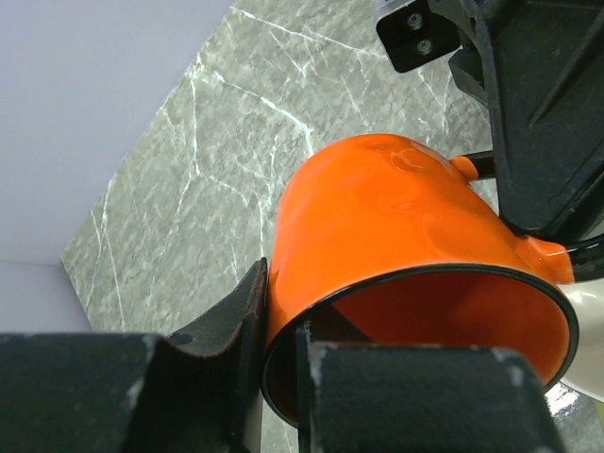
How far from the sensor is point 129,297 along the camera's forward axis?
1.881 feet

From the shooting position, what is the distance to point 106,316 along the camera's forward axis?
23.42 inches

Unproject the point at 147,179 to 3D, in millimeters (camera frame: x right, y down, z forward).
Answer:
(-247, -79, 595)

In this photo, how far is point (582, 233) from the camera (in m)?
0.105

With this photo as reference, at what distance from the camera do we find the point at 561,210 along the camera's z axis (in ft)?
0.327

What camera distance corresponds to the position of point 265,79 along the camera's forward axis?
1.670ft

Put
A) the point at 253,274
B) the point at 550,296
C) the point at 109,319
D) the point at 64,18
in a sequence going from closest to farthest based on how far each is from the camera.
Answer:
1. the point at 550,296
2. the point at 253,274
3. the point at 64,18
4. the point at 109,319

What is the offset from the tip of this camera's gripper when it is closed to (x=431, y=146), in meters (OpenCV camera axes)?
(0.144, -0.104, 0.238)

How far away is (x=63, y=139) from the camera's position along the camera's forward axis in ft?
1.810

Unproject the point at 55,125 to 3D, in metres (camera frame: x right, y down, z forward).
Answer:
(-0.356, -0.151, 0.531)

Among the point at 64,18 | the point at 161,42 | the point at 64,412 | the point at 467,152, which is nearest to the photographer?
the point at 64,412

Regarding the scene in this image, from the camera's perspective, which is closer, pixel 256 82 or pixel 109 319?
pixel 256 82

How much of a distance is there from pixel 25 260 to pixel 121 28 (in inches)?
17.32

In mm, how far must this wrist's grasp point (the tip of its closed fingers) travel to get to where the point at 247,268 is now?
334

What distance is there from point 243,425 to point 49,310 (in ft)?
2.207

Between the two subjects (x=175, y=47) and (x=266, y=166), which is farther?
(x=175, y=47)

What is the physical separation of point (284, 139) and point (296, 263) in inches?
15.67

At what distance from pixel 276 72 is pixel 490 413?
527 millimetres

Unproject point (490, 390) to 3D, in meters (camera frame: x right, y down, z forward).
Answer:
(0.016, 0.014, 0.031)

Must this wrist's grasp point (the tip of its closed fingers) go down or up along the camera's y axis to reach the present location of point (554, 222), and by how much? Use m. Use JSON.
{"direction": "up", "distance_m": 0.019}

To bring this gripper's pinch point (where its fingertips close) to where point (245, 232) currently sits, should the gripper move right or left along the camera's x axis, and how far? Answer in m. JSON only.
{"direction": "left", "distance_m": 0.066}

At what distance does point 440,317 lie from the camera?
14.0 centimetres

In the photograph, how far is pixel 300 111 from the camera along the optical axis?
1.552 feet

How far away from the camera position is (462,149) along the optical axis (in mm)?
372

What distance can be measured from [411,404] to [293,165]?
0.445m

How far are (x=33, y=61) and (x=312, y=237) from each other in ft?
1.770

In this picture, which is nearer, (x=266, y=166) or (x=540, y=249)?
(x=540, y=249)
